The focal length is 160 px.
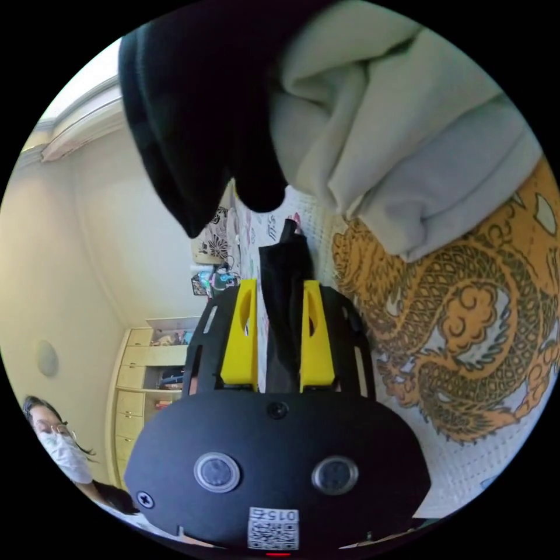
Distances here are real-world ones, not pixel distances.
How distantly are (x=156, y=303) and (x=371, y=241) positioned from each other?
312.1cm

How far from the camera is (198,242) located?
73.83 inches

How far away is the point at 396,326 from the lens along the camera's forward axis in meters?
0.072

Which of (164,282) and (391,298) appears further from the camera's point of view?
(164,282)

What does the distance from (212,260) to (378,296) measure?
217.9 cm

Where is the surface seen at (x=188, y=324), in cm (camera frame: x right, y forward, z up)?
(-170.5, 268.1, -71.7)

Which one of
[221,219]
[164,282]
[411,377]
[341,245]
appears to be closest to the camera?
[411,377]

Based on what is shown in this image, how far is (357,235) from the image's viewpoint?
93 mm

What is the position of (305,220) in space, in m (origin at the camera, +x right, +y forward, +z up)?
(0.024, 0.158, 0.066)

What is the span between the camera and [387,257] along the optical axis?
0.075m

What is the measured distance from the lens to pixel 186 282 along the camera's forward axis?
87.51 inches

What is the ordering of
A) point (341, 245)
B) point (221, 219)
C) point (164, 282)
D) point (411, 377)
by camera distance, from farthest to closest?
point (164, 282) → point (221, 219) → point (341, 245) → point (411, 377)

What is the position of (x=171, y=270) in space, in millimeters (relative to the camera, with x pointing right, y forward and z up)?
(-1591, 2063, 216)

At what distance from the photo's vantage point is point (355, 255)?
9.9cm

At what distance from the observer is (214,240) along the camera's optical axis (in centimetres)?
162.8

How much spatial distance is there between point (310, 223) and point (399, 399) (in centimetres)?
15.4

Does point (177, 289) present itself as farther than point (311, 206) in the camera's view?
Yes

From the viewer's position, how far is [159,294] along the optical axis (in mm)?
2232

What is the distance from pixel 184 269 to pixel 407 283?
2.509m

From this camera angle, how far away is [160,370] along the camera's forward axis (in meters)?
2.158

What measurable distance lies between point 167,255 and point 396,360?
2513 millimetres

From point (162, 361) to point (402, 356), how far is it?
10.083ft
